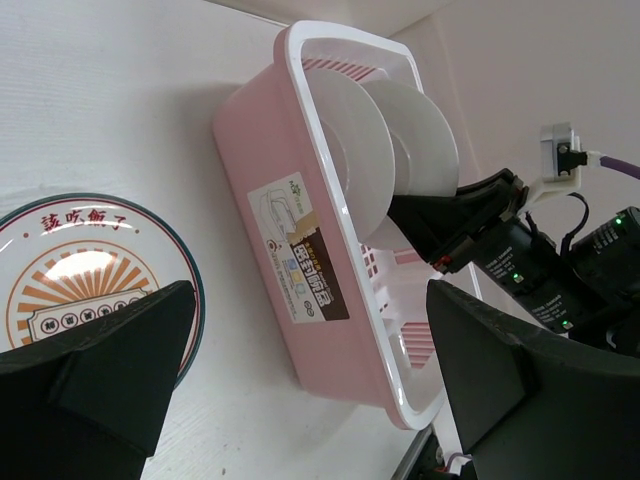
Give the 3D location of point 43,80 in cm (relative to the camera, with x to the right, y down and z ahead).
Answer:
(-21.8, -12.9, 30.2)

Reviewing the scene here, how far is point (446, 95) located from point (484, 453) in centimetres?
76.0

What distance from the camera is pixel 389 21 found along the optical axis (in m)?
0.709

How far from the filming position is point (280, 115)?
0.353m

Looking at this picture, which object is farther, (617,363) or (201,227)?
(201,227)

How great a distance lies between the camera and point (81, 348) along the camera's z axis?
84mm

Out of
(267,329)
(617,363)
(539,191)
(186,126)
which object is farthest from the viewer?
(267,329)

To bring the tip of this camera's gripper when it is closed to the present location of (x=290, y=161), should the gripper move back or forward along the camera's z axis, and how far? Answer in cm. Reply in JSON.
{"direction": "forward", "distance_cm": 21.2}

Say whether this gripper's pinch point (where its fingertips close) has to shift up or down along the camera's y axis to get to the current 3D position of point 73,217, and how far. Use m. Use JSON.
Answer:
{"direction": "up", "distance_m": 0.038}

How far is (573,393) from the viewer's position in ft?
0.206

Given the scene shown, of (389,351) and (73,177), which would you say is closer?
(73,177)

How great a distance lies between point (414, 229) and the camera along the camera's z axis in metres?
0.377

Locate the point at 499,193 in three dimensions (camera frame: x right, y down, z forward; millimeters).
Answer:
(147, -43, 324)

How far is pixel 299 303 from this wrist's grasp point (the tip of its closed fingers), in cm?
27.2

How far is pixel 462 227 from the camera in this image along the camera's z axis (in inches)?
13.51

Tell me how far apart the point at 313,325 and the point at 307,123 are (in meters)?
0.208

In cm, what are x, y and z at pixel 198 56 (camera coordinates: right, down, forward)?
(-14.0, -21.4, 43.9)

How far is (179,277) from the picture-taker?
1.177ft

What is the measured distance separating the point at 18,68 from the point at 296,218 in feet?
0.806

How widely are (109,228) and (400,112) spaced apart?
284 millimetres

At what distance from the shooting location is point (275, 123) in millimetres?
360

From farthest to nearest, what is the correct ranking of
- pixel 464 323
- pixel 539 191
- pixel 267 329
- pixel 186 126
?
pixel 267 329 → pixel 186 126 → pixel 539 191 → pixel 464 323

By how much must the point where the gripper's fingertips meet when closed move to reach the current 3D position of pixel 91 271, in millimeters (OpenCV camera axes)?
(-176, 4, 155)

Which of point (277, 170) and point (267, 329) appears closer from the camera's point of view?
point (277, 170)

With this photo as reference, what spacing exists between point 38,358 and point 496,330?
99mm

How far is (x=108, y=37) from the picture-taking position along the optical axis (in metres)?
0.356

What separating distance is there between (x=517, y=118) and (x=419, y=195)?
44.7 centimetres
